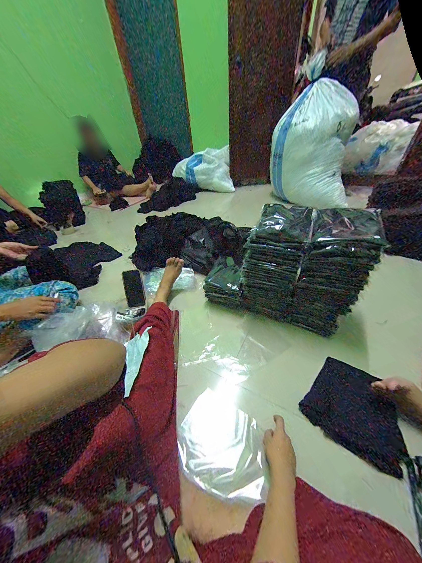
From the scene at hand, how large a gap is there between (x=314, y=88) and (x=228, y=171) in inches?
34.45

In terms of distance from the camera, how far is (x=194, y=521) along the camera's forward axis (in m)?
0.347

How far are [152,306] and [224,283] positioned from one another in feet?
0.998

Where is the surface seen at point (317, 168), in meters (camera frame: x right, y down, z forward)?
(0.787, -0.837, 1.406)

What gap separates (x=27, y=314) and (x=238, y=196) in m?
2.099

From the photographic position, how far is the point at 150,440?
42.3 centimetres

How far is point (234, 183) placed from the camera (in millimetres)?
2177

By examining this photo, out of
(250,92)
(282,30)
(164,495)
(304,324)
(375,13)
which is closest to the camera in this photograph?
(164,495)

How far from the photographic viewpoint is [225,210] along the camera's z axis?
229.0 cm

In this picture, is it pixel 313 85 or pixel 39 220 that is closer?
pixel 313 85

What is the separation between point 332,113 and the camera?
1227 millimetres

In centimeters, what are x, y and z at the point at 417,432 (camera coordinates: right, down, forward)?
(48.4, 35.4, 44.5)

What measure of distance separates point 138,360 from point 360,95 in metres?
2.319

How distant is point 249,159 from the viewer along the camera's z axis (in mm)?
2059

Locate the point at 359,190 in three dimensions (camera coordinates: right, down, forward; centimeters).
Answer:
(144.0, -88.0, 183.2)

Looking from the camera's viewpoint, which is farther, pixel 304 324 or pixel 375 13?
pixel 375 13

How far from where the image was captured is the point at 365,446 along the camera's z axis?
456mm

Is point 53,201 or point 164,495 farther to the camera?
point 53,201

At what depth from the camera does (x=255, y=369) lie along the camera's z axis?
2.018 ft

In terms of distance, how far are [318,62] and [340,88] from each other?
27.1 cm

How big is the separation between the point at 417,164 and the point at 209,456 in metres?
1.721

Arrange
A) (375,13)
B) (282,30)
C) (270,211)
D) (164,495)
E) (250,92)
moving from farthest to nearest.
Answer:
(250,92), (282,30), (375,13), (270,211), (164,495)

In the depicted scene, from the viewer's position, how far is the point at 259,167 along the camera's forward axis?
2081mm
